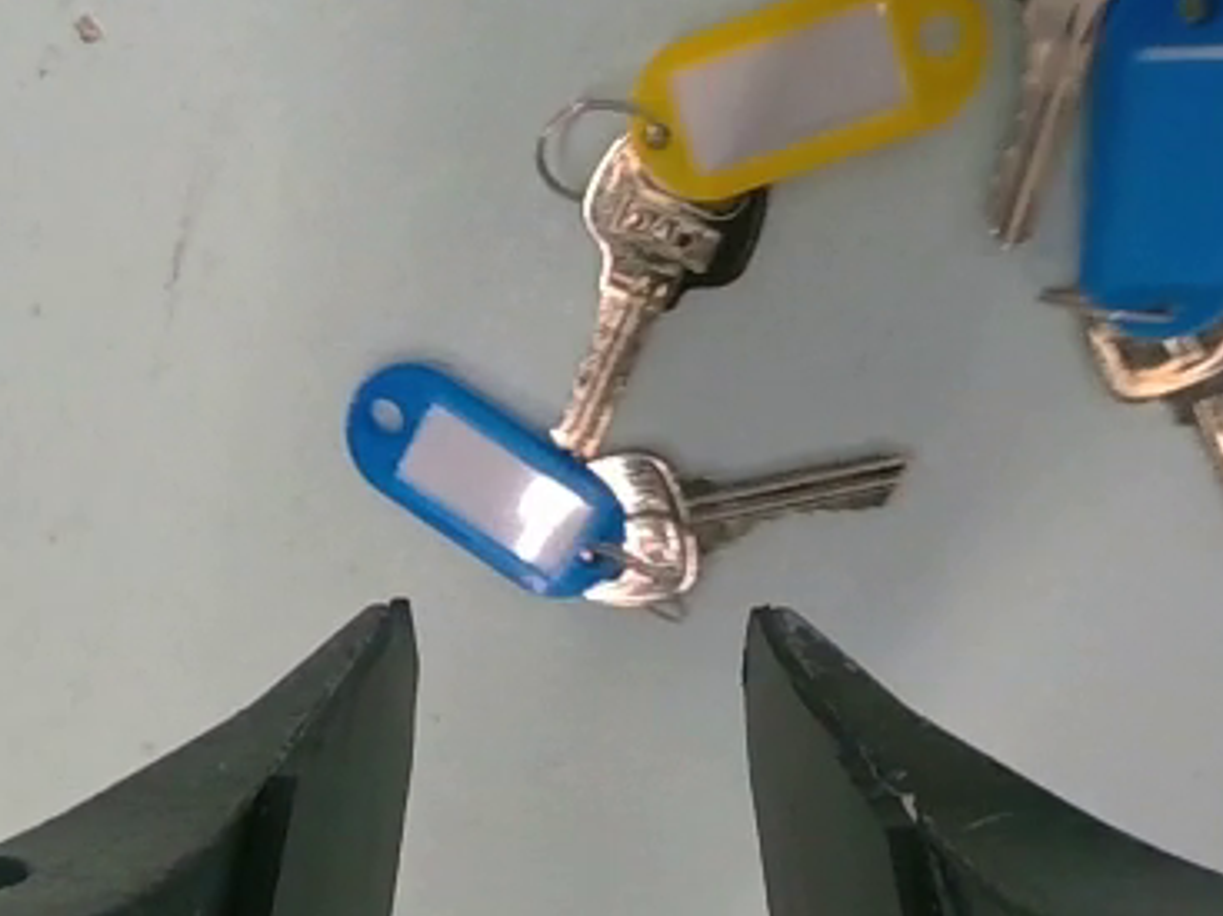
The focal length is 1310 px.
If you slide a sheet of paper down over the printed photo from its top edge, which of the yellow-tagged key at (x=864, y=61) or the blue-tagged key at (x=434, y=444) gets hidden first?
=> the yellow-tagged key
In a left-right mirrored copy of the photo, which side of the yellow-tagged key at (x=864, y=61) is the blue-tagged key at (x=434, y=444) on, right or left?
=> right
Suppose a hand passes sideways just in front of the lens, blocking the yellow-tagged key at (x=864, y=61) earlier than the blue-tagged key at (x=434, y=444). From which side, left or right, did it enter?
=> right
